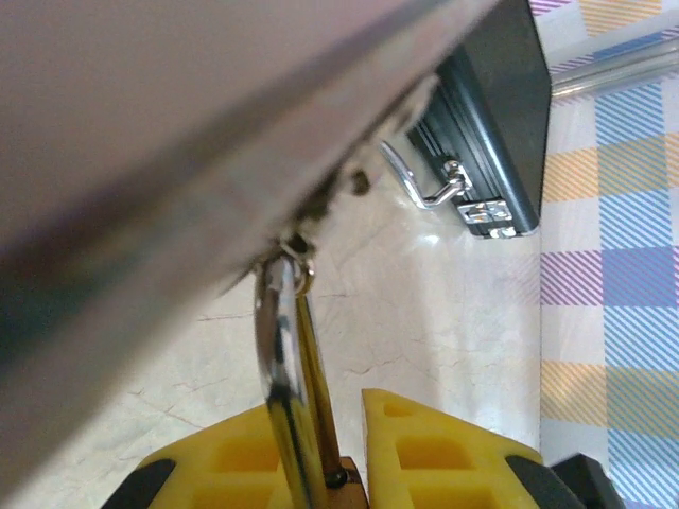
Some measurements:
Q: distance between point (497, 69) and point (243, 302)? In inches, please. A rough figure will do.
I'd say 10 in.

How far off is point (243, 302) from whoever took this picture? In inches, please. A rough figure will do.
8 in or so.

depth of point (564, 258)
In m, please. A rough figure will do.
Estimated at 0.68 m.

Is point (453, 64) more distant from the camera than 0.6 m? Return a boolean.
False

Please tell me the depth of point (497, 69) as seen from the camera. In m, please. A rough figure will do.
About 0.30 m.

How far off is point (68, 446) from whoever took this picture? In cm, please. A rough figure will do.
About 14 cm.

